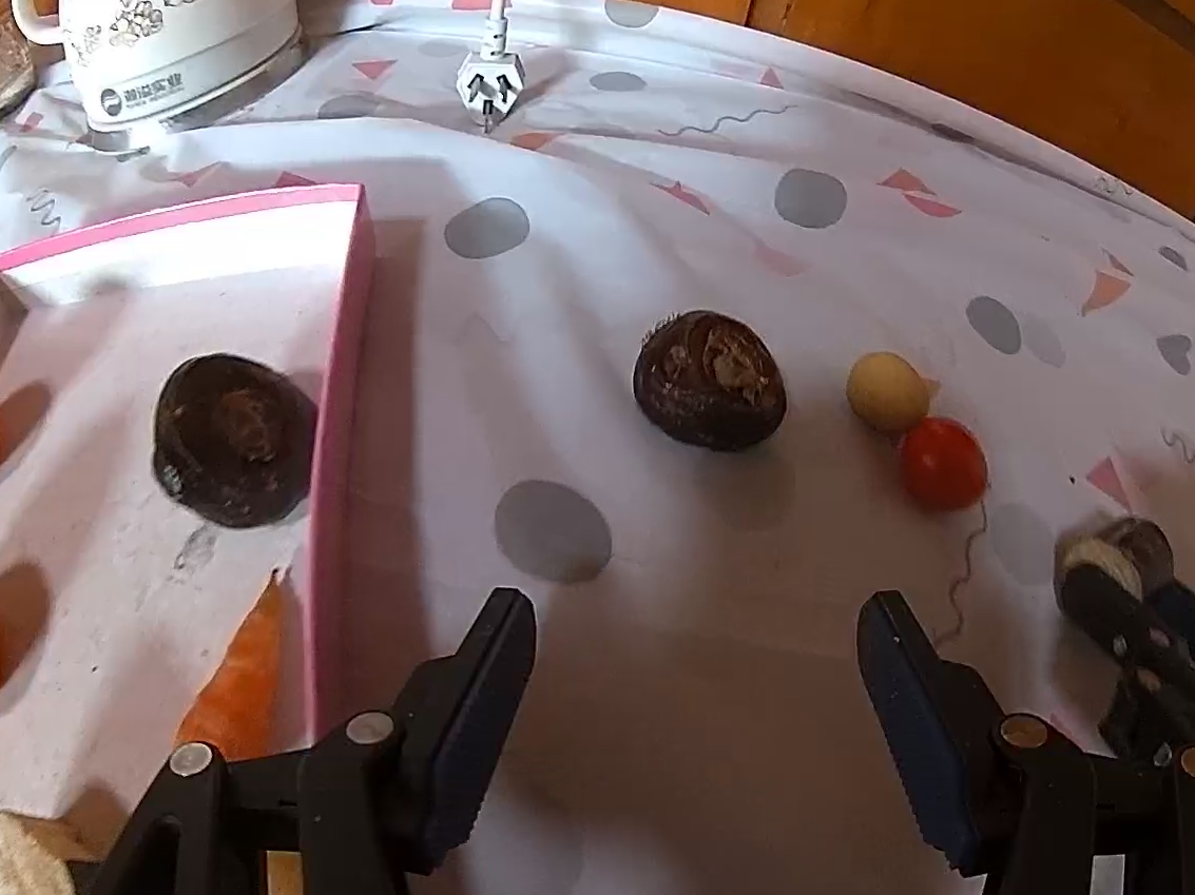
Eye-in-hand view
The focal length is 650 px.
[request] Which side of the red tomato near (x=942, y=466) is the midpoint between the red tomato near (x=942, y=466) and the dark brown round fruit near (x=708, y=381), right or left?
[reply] Left
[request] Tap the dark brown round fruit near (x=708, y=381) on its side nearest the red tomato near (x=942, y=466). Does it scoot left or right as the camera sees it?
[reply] Left
